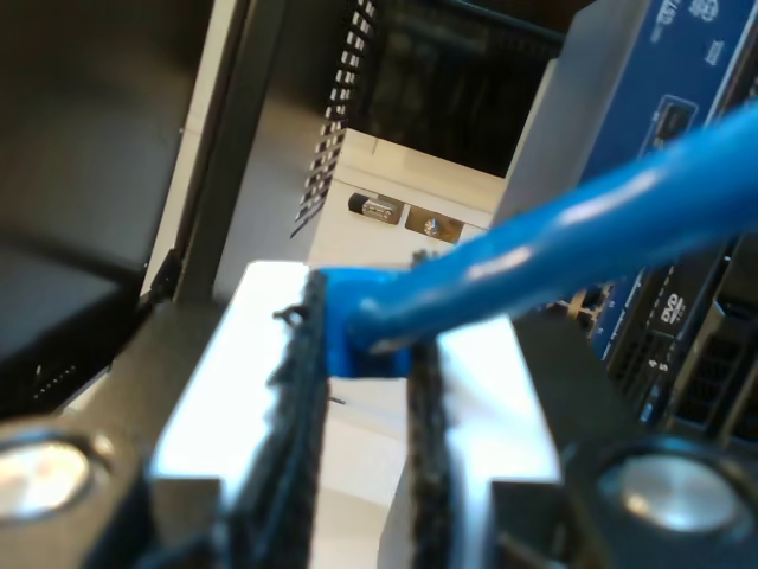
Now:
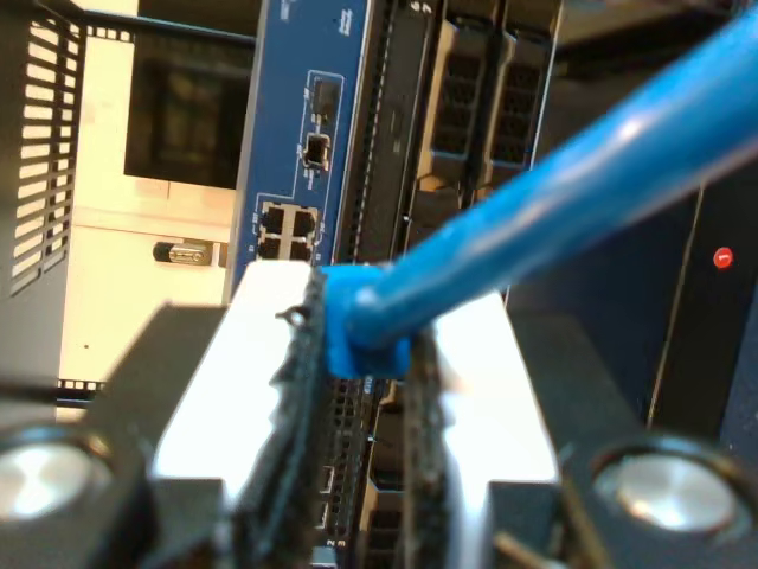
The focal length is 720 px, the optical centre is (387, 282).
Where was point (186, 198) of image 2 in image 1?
[389, 156]
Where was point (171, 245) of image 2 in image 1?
[365, 199]
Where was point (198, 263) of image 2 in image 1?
[386, 220]
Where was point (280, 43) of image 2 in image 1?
[642, 63]
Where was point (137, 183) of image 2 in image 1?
[351, 135]
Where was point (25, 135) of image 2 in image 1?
[331, 97]
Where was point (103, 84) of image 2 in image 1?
hidden
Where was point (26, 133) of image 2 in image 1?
[333, 95]
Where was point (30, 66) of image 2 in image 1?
[349, 34]
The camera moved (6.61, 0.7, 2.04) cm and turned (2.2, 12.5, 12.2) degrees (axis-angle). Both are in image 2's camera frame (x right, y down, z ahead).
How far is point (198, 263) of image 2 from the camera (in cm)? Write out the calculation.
Match in image 1: (386, 220)
Lens distortion: small
Without the rotation = (386, 220) rotated by (-2.2, -12.5, -12.2) degrees = (217, 265)
Parallax in x = 217 - 198 = 19 px
Pixels from centre = 217 - 387 = -170 px
Depth = (focal length * move right - pixels from centre * move ahead) / parallax = (720 * 6.61 - (-170) * 2.04) / 19 = (4759.2 - (-346.8)) / 19 = 5106 / 19 = 268.7 cm
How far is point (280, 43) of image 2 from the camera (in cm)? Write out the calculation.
Match in image 1: (642, 63)
Lens distortion: small
Without the rotation = (642, 63) rotated by (-2.2, -12.5, -12.2) degrees = (429, 72)
Parallax in x = 429 - 280 = 149 px
Pixels from centre = 429 - 387 = 42 px
Depth = (focal length * move right - pixels from centre * move ahead) / parallax = (720 * 6.61 - 42 * 2.04) / 149 = (4759.2 - 85.68) / 149 = 4673.52 / 149 = 31.4 cm
